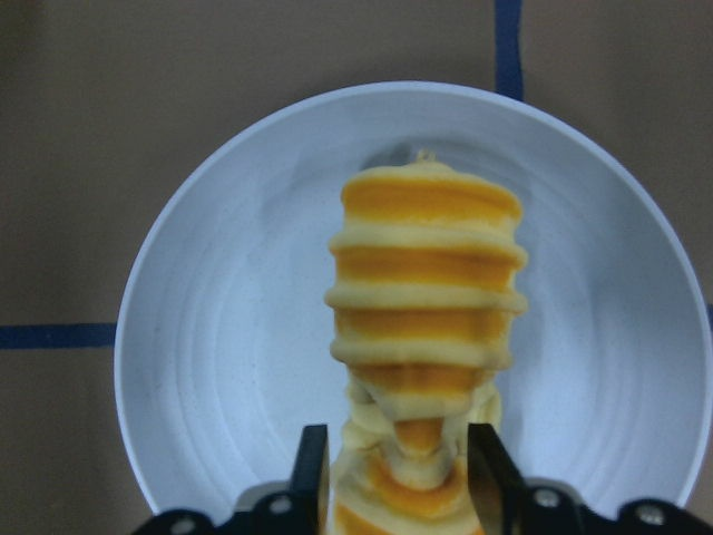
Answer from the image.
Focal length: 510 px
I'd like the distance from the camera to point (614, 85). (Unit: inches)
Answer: 7.2
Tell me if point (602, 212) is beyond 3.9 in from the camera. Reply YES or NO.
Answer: YES
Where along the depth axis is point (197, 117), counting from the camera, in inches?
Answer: 7.8
